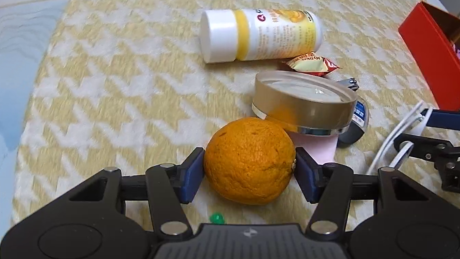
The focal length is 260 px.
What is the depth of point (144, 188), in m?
0.09
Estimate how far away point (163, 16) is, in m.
0.24
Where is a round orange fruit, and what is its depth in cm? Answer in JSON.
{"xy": [251, 156], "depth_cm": 12.5}
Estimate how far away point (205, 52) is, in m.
0.21
